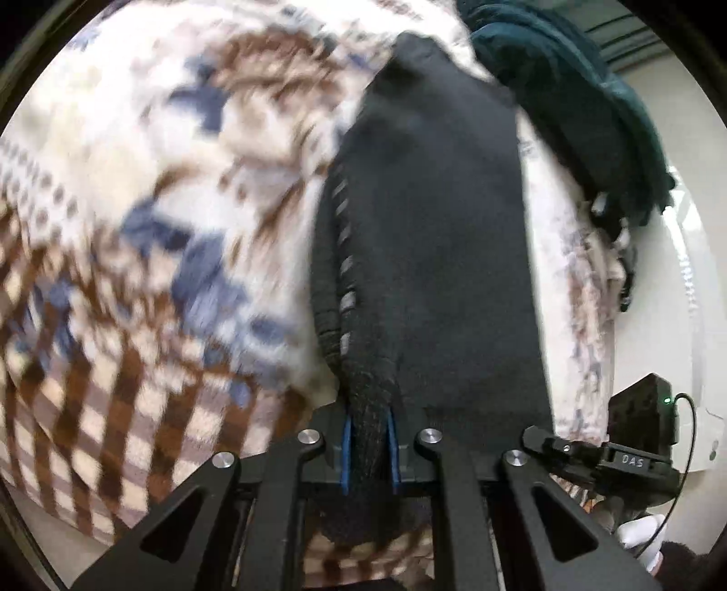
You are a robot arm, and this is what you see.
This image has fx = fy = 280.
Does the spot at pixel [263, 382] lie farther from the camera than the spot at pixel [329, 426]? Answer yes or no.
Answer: Yes
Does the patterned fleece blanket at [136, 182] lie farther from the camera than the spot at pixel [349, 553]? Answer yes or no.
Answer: No
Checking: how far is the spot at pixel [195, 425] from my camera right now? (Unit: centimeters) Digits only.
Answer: 12.0
